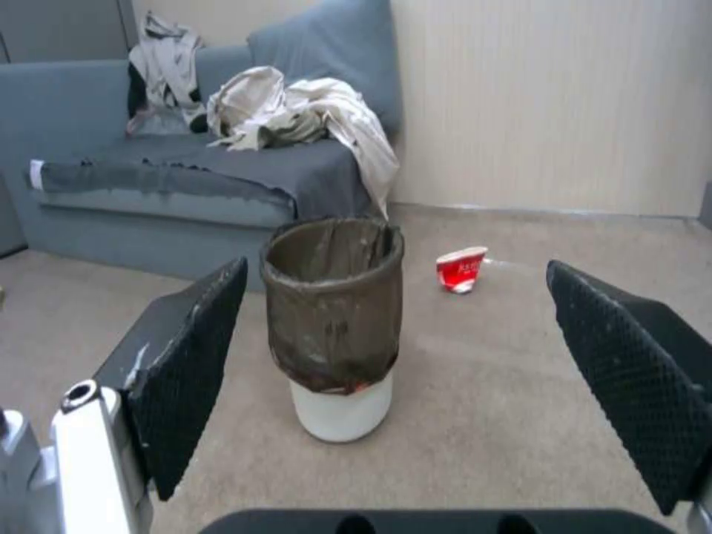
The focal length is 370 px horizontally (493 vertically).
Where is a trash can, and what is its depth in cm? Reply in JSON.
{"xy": [336, 325], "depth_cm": 54.5}
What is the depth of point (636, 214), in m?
1.33
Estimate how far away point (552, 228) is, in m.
1.30
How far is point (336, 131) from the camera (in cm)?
122.7
